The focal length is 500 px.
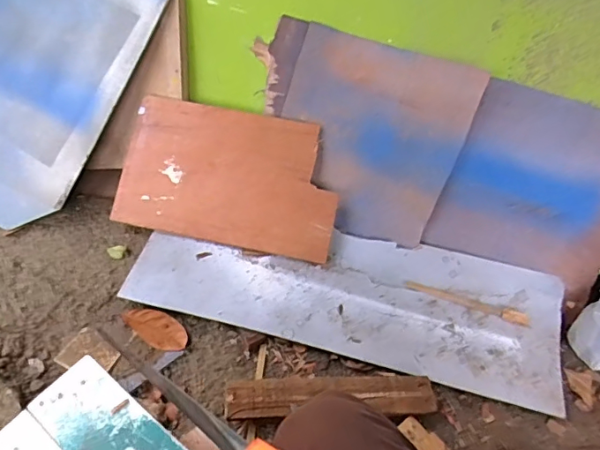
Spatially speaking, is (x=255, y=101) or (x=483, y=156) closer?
(x=483, y=156)

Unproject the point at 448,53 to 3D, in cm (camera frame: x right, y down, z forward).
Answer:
(32.5, -37.5, 109.8)

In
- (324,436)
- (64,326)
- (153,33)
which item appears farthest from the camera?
(153,33)

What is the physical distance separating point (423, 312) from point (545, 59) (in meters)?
0.563

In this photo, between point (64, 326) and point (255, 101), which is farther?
point (255, 101)

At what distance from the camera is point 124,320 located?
1011 mm

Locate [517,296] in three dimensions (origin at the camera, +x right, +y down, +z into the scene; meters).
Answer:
(0.453, 0.148, 1.047)

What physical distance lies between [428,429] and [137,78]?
3.169 feet

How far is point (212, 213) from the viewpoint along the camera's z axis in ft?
3.608

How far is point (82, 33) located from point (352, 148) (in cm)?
68.4

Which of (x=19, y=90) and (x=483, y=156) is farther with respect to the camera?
(x=19, y=90)

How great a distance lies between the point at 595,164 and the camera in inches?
40.38

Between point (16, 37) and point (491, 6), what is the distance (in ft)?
3.606

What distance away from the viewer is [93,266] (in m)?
1.087

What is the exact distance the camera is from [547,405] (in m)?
0.946

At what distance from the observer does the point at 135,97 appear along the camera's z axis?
1.174m

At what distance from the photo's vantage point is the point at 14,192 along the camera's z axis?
114.4 cm

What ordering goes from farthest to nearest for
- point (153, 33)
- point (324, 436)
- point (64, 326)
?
point (153, 33) → point (64, 326) → point (324, 436)

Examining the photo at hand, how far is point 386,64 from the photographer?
1.047 meters

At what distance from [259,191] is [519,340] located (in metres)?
0.614

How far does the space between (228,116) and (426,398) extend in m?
0.716

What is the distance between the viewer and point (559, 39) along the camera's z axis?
1.005 metres

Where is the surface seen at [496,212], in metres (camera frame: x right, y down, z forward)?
(0.414, -0.027, 1.060)
